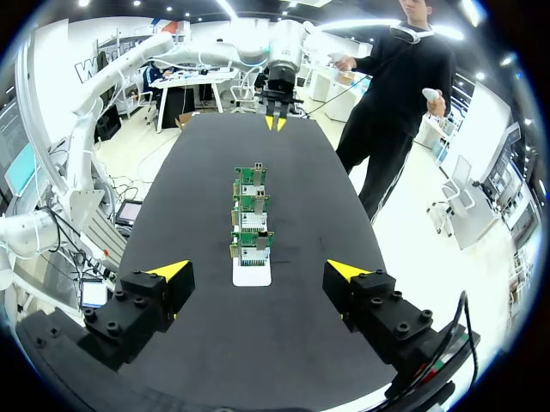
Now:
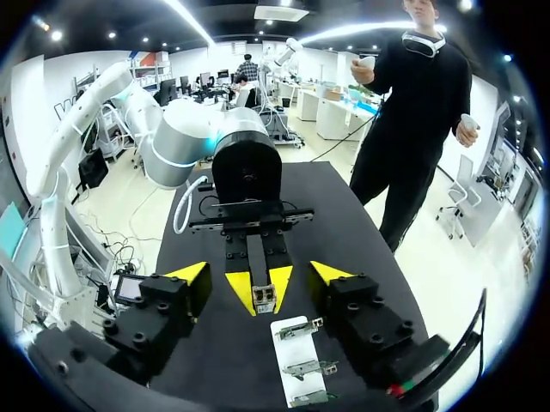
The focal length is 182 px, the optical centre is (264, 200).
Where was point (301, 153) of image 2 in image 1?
hidden
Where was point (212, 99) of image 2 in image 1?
[228, 69]
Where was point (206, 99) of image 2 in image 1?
[222, 68]
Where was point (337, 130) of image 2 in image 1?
[343, 112]
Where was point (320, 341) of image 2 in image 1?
[273, 224]
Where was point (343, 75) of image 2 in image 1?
hidden
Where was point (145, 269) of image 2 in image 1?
hidden
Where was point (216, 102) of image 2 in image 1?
[231, 71]
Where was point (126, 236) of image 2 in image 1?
[133, 179]
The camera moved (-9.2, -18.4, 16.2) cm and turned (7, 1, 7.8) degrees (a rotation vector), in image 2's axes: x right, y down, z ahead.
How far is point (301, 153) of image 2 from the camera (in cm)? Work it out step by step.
Match in image 1: hidden, so can't triangulate
Depth: about 258.1 cm
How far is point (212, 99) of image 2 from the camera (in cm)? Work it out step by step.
Match in image 1: (228, 69)
Lens distortion: too large to triangulate
Depth: about 207.1 cm
